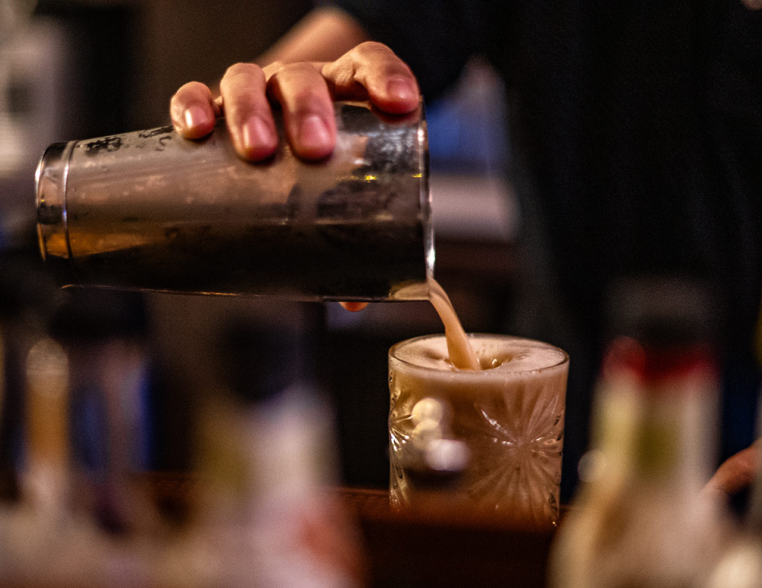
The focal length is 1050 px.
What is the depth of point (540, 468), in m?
0.498
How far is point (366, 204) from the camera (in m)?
0.437
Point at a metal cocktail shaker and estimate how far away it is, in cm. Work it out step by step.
Location: (244, 212)
Edge pixels: (40, 212), (427, 212)
Size in pixels = 427 - 40 = 387 px
True size ≈ 16.5 cm
Depth = focal length · true size / size in pixels = 1050 · 16.5 / 387 = 44.8 cm
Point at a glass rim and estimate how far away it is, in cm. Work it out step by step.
Location: (476, 336)
Edge pixels: (389, 351), (568, 354)
Size in pixels = √((568 - 389)² + (354 - 351)²) = 179 px
True size ≈ 8.5 cm
Depth = focal length · true size / size in pixels = 1050 · 8.5 / 179 = 49.9 cm
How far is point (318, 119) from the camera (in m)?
0.443
